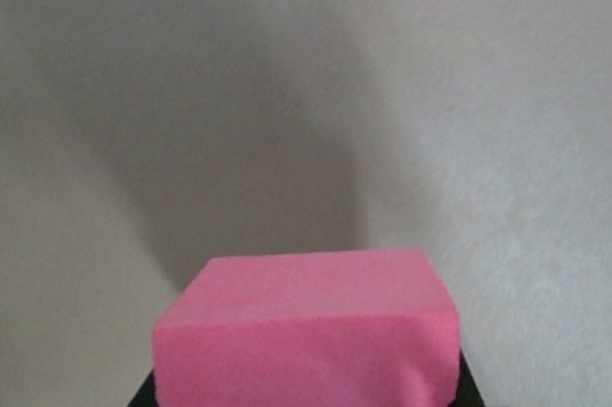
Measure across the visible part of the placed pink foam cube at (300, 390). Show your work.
Real span ≈ 5.8 cm
Edges: (156, 390), (455, 390)
Apparent span = 455 - 156 = 299 px
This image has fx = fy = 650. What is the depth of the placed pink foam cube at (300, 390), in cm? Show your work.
Distance from the camera = focal length × real span / apparent span = 650 × 5.8 / 299 = 12.6 cm
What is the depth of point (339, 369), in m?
0.123
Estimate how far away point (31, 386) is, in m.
0.237
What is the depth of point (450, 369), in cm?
12.4
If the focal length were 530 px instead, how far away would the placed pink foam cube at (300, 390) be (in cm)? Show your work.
Distance from the camera = focal length × real span / apparent span = 530 × 5.8 / 299 = 10.3 cm
